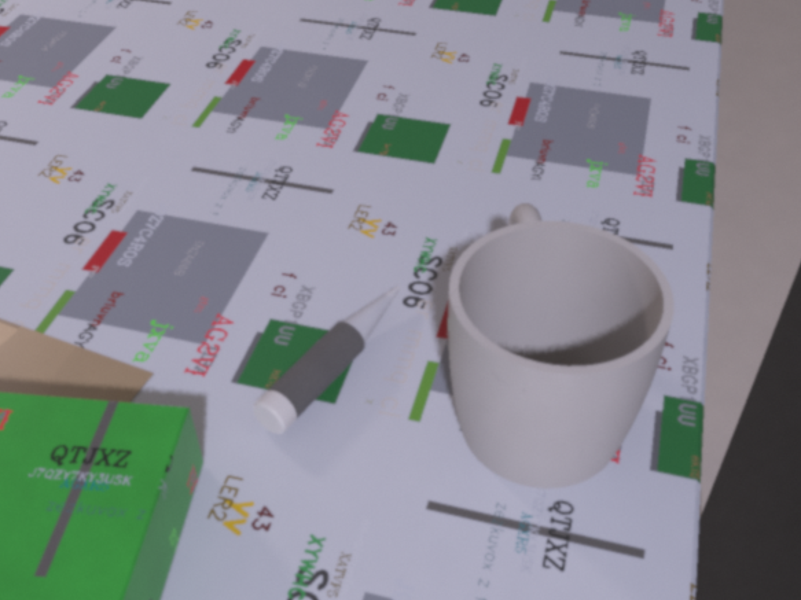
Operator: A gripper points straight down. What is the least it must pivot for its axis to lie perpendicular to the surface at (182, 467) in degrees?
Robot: 90 degrees
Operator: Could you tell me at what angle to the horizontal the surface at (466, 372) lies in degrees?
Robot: 87 degrees
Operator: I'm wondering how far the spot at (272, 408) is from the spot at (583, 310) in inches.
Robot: 5.0 in
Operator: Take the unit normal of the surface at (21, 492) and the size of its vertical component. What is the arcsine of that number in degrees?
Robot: 90 degrees
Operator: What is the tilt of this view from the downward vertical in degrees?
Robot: 46 degrees
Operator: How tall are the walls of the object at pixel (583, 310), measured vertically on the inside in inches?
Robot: 2.7 in
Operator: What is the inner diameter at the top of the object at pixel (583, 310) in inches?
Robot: 2.8 in
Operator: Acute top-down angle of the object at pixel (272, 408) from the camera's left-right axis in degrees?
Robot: 56 degrees
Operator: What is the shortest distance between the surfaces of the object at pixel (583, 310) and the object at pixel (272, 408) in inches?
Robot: 1.8 in
